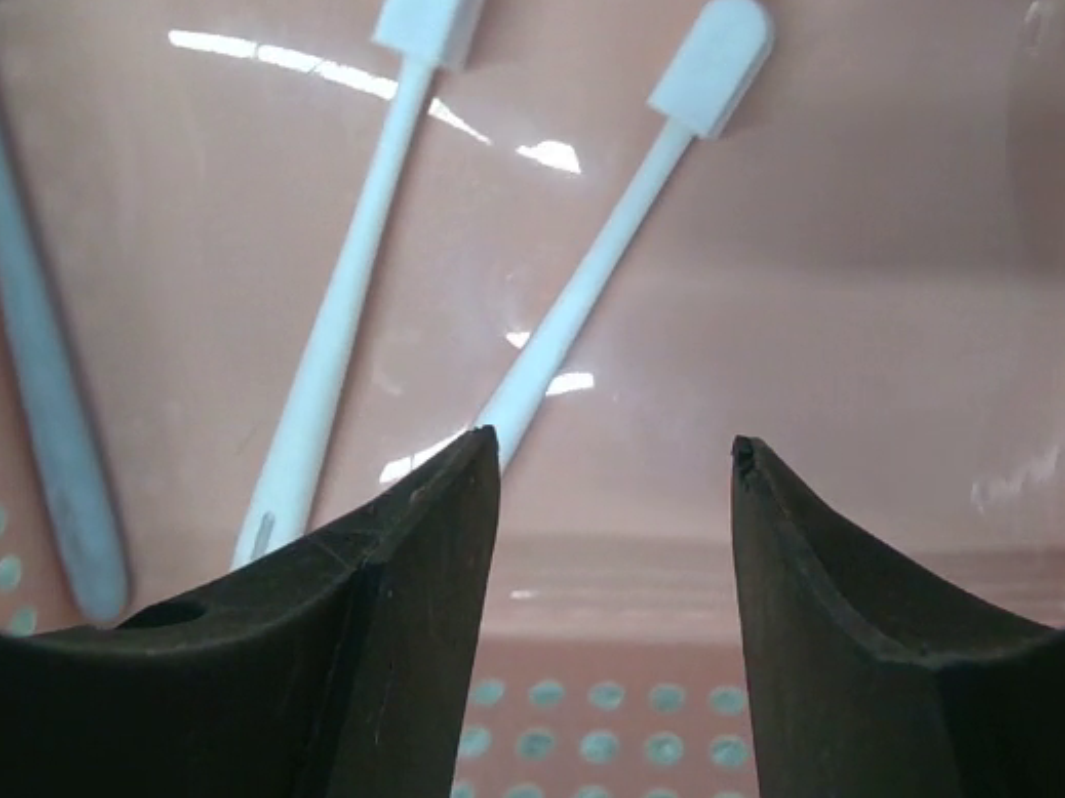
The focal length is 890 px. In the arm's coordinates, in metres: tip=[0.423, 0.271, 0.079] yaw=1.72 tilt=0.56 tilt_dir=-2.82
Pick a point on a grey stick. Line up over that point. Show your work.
Grey stick: pixel (15, 261)
Going straight down, the gripper lands at: (648, 337)
Offset right in the picture: about -0.148 m
Offset up in the picture: about 0.017 m
Picture right, in the arm's axes = (cos(yaw), sin(yaw)) = (cos(1.72), sin(1.72)) = (-0.149, 0.989)
Picture up, in the arm's axes = (-sin(yaw), cos(yaw)) = (-0.989, -0.149)
Move = offset right * picture right + offset up * picture up = -0.148 * (-0.149, 0.989) + 0.017 * (-0.989, -0.149) = (0.005, -0.149) m
New position = tip + move = (0.423, 0.271) + (0.005, -0.149) = (0.428, 0.122) m
Distance to move = sqrt(0.005^2 + (-0.149)^2) = 0.149 m
Lined up to begin with (within 0.02 m)? 0.149 >= 0.02, so no
